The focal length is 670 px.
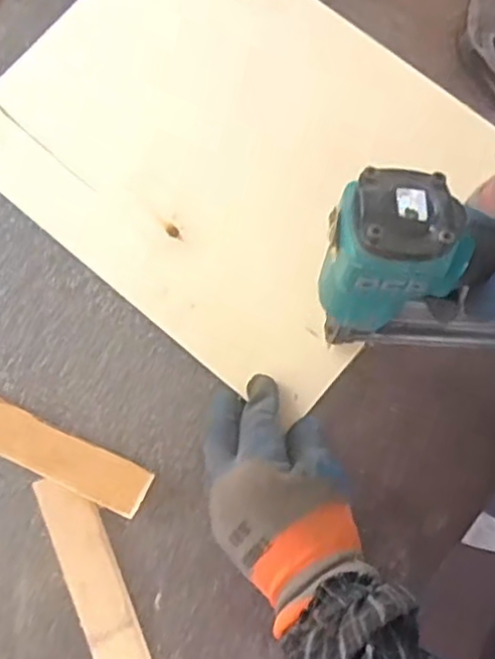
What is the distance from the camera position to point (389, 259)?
337mm

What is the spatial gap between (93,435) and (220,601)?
0.504 ft

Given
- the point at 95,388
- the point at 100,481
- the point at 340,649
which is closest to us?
the point at 340,649

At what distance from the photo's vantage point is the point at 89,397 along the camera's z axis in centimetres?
50.8

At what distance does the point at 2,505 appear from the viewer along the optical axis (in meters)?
0.488

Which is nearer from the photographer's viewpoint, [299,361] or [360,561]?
[360,561]

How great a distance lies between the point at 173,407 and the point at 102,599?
0.143 metres

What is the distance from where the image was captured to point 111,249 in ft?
1.691

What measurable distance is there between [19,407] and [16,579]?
0.122 metres

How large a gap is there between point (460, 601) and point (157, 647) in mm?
393

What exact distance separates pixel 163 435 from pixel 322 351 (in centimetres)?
13.5

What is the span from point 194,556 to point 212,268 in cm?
21.4

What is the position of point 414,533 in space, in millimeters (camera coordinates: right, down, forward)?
(128, 158, 517)

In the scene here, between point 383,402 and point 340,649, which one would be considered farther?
point 383,402

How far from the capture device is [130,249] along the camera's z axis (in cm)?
51.6

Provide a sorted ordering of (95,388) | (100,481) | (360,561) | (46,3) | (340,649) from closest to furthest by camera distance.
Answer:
(340,649) < (360,561) < (100,481) < (95,388) < (46,3)

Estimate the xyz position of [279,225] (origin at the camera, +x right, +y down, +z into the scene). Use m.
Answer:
(0.024, -0.080, 0.517)

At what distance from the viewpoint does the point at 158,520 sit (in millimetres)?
496

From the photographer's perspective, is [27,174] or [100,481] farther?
[27,174]

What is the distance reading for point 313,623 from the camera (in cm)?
38.8

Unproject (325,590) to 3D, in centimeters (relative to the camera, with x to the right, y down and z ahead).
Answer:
(4.6, 15.3, 39.3)

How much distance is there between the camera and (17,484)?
1.605ft

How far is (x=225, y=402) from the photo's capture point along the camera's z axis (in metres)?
0.478
